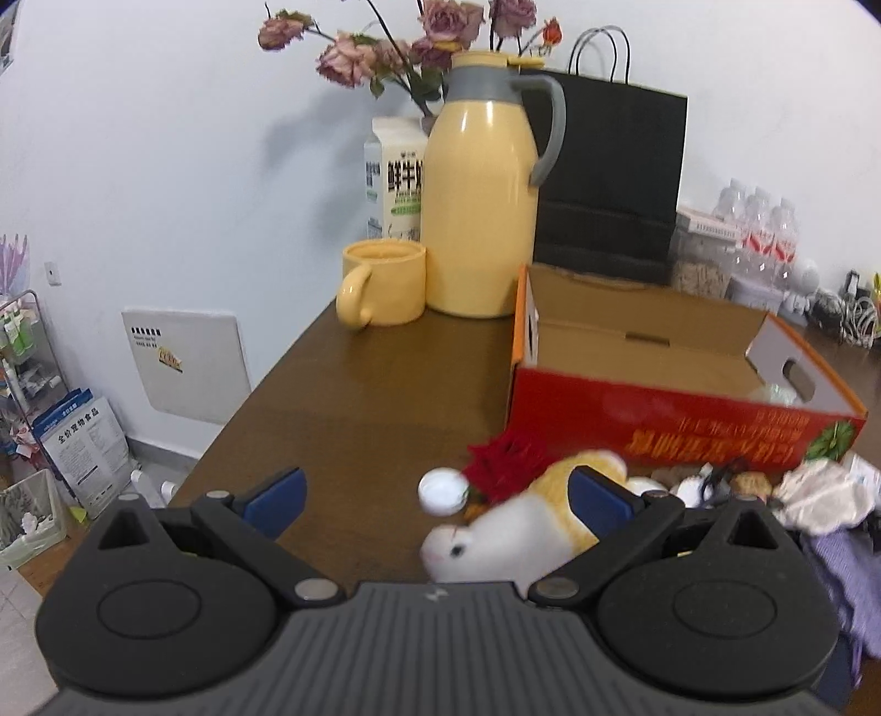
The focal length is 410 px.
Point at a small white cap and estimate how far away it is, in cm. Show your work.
Pixel: (442, 488)
Edges: (417, 492), (468, 492)
Span in pixels = 468 − 417 = 51 px
Actual span ≈ 3.1 cm
Depth = focal length × actual span ÷ span in pixels = 410 × 3.1 ÷ 51 = 24.9 cm
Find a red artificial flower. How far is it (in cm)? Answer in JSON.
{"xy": [510, 460], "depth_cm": 23.3}
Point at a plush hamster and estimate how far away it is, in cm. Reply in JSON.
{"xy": [528, 518], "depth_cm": 17.6}
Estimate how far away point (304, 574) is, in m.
0.065
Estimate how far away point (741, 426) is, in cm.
23.3
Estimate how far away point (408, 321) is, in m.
0.467
